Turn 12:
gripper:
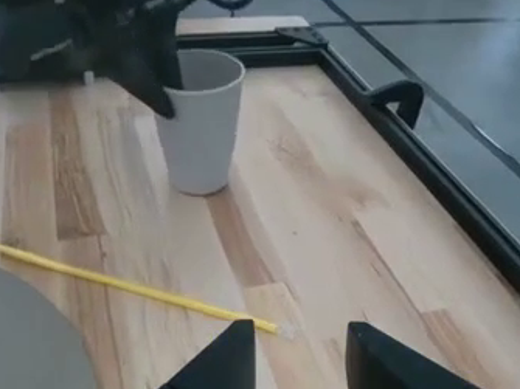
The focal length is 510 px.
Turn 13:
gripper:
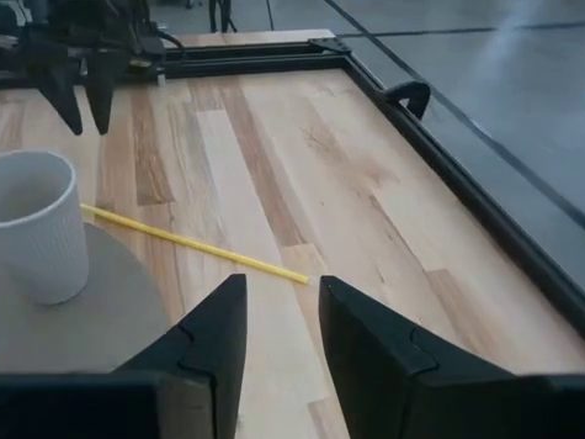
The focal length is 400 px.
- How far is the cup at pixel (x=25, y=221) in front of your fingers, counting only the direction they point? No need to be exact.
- About 14 cm along the axis.
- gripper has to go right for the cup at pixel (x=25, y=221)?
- No
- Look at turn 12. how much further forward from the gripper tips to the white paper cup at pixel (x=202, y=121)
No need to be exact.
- About 32 cm.
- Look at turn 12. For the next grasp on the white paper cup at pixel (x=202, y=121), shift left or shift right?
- Left, judging by the image.
